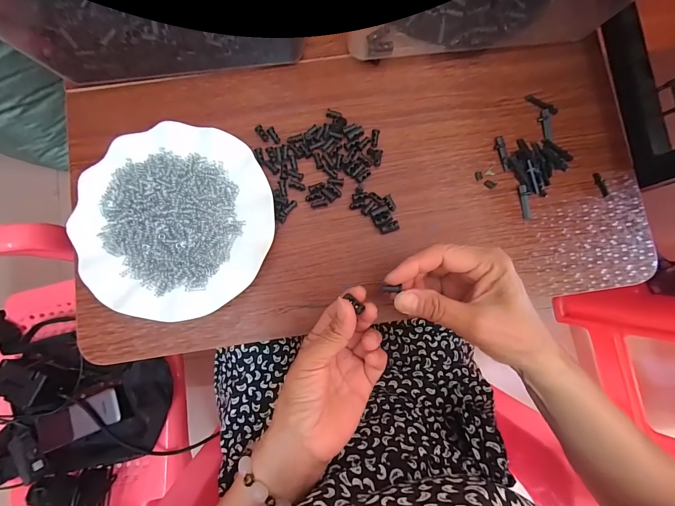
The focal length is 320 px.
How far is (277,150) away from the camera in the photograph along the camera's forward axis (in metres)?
0.332

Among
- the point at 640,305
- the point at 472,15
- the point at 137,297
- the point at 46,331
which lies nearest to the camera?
the point at 137,297

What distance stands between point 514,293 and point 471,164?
16.7 cm

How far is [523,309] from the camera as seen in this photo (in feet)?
0.753

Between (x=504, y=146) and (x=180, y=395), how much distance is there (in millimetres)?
590

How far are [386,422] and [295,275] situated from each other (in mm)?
183

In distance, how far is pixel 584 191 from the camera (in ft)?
1.115

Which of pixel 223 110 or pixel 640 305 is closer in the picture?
pixel 223 110

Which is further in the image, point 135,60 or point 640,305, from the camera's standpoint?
point 640,305

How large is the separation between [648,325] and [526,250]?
580mm

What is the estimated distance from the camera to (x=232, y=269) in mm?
305

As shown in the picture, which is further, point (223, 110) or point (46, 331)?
point (46, 331)

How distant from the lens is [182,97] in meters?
0.345

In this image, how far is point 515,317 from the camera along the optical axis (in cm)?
22.5

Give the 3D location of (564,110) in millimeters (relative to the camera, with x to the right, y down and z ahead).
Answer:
(244, -153, 349)

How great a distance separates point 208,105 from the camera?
0.342 m

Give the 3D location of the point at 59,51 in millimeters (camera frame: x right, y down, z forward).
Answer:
(-267, -193, 300)

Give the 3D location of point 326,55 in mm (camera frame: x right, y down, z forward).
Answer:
(-13, -217, 351)

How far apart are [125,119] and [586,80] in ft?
1.662

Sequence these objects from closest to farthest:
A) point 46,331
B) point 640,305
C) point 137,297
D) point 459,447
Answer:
point 137,297, point 459,447, point 46,331, point 640,305

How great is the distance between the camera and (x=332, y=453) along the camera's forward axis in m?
0.235

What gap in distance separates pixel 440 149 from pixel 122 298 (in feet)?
1.150

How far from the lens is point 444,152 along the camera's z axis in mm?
342
